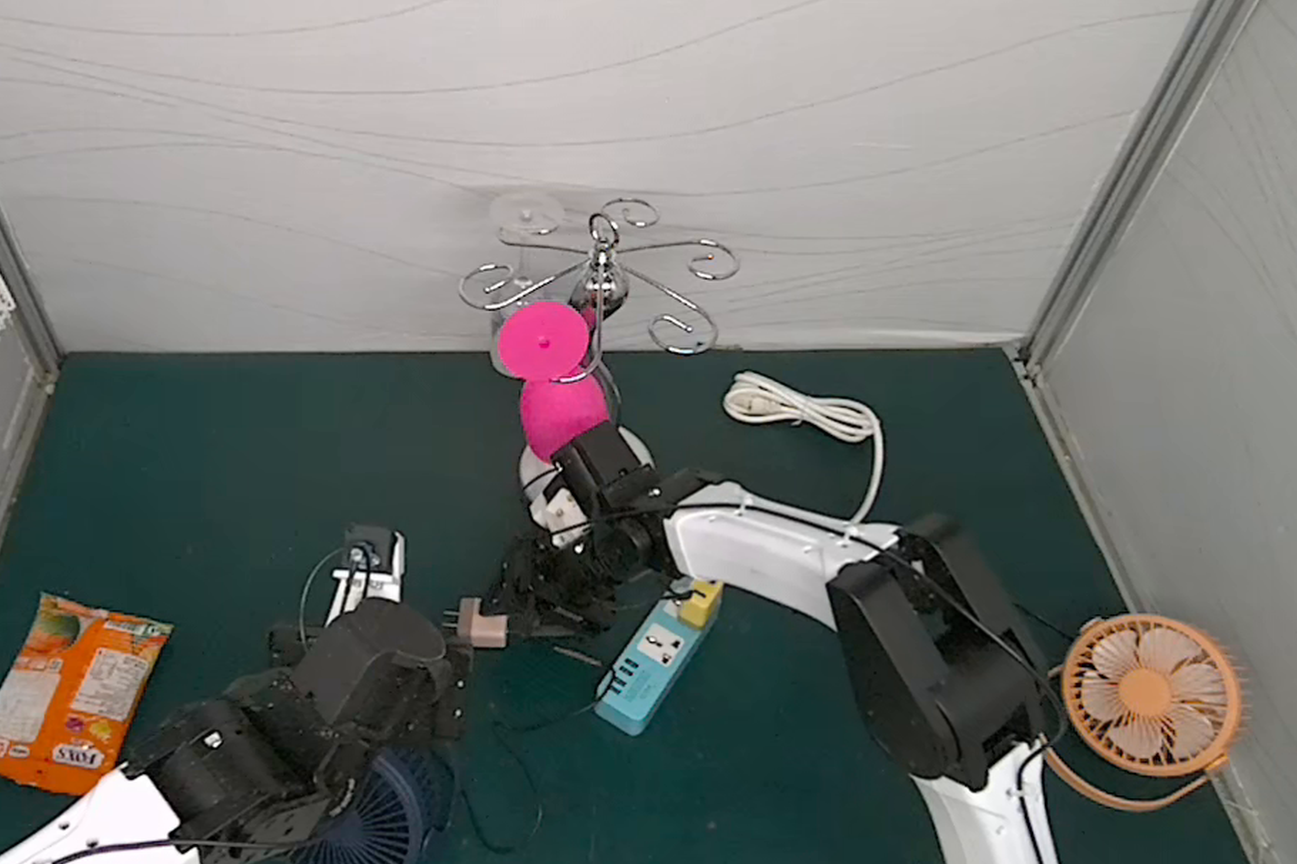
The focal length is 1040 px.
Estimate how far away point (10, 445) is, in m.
1.200
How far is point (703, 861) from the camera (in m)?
0.863
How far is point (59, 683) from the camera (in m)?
0.937
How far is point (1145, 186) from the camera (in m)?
1.068
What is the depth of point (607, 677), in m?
0.931
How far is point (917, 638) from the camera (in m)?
0.583
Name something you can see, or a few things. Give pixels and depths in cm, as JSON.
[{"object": "orange snack packet", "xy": [74, 685], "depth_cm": 93.5}]
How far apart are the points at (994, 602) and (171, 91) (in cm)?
85.3
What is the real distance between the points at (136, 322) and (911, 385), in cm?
91.7
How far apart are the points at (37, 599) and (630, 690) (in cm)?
57.3
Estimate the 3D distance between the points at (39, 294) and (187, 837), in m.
0.874
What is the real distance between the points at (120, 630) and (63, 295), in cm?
44.5
